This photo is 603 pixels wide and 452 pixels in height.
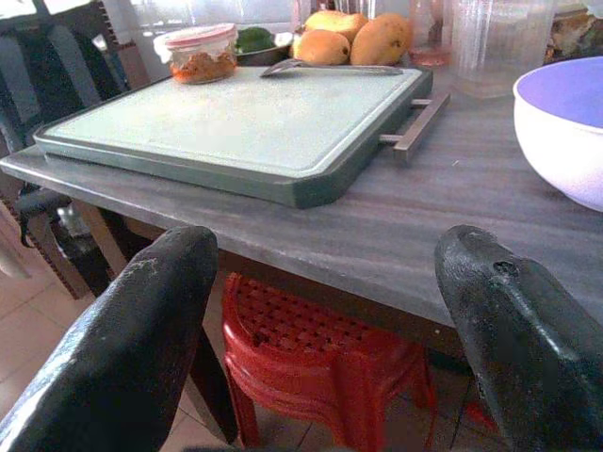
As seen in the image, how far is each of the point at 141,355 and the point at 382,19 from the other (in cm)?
56.1

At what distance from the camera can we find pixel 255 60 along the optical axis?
599 millimetres

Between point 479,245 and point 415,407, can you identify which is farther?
point 415,407

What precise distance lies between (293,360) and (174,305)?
43.3 cm

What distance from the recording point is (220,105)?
43.6cm

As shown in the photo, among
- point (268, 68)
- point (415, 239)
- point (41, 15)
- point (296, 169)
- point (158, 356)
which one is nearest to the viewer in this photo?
point (158, 356)

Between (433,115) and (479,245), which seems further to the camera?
(433,115)

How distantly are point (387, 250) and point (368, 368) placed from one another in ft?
0.92

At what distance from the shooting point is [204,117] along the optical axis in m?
0.41

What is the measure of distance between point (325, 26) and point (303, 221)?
0.44 metres

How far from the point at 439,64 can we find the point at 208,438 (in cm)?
87.9

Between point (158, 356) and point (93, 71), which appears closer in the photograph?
point (158, 356)

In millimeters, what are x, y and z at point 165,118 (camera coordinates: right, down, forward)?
(-153, -120, 424)

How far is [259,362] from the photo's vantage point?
19.51 inches

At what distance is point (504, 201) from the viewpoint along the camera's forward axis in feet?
0.81

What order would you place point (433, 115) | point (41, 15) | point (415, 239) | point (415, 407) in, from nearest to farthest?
point (415, 239) < point (433, 115) < point (415, 407) < point (41, 15)

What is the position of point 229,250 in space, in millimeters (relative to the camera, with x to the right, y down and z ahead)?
(-53, 17, 271)

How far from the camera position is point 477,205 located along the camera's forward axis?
247 millimetres

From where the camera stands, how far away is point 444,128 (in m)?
0.35

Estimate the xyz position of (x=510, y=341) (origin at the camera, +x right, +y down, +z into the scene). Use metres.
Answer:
(0.036, 0.020, 0.068)

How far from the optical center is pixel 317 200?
0.885ft

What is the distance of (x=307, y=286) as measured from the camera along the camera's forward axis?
0.24 metres

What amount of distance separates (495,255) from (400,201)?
19.0cm
